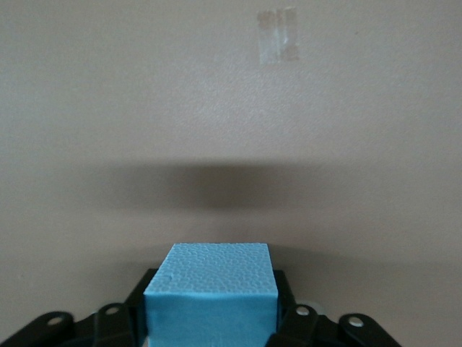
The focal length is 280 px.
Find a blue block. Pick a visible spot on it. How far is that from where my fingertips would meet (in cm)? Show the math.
Where the fingertips would meet: pixel (215, 282), depth: about 16.4 cm
Blue block: pixel (211, 296), depth: about 12.2 cm
Ahead = object depth - fingertip depth = 12.2 - 16.4 = -4.2 cm
Right of the fingertips: about 0.1 cm
Down from the fingertips: about -1.0 cm
Straight-line distance = sqrt(ahead^2 + right^2 + down^2) = sqrt((-4.2)^2 + 0.1^2 + (-1.0)^2) = 4.3 cm
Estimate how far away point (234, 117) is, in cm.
16.7
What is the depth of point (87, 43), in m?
0.163
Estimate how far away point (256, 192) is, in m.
0.173
